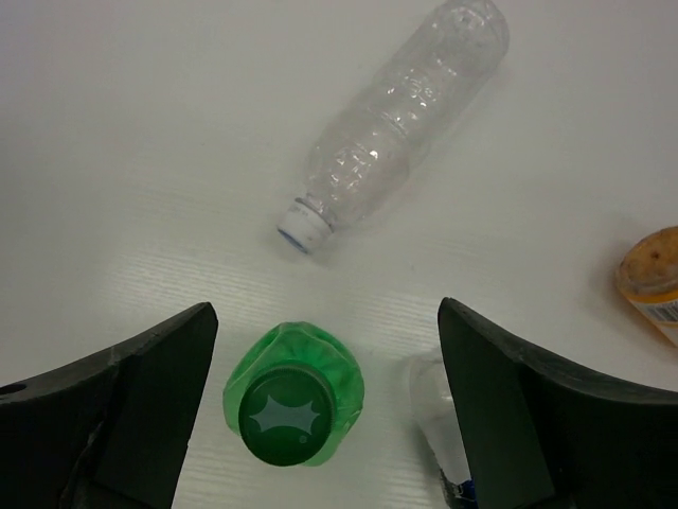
Prompt: Suppose the colourless plain bottle at pixel (368, 151) and the green bottle at pixel (295, 391) were shifted, keeping their distances from the camera, so it looked straight through both. Which would be in front, the green bottle at pixel (295, 391) or the colourless plain bottle at pixel (368, 151)?
Response: the green bottle

Prompt: Would `dist(the colourless plain bottle at pixel (368, 151)) < dist(the green bottle at pixel (295, 391))` evaluate to true, with dist measured from the camera?
Response: no

Prompt: If paint floods the photo upward from the bottom, does the green bottle at pixel (295, 391) stay clear of it longer than the colourless plain bottle at pixel (368, 151)?
Response: no

